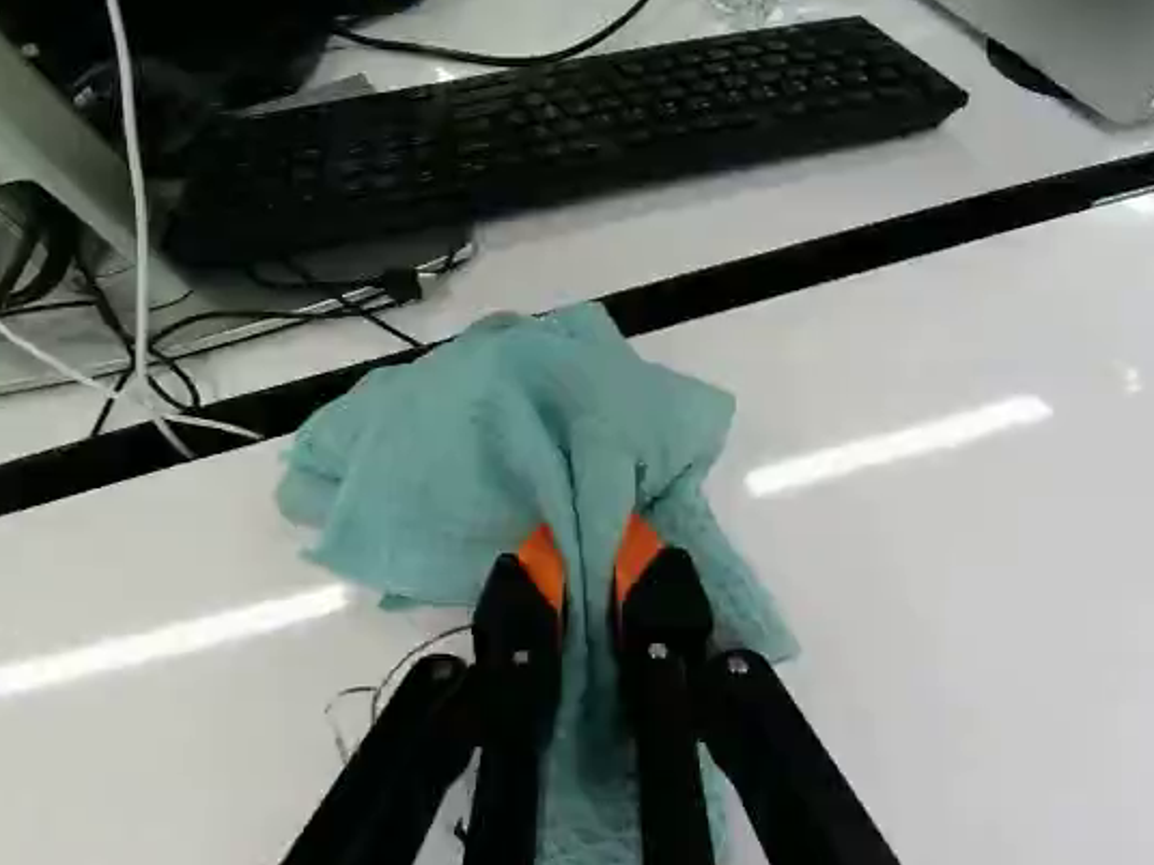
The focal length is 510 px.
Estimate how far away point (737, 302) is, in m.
0.282
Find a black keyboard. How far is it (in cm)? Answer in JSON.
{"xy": [296, 181], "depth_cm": 27.4}
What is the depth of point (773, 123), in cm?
28.1
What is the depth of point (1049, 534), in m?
0.201
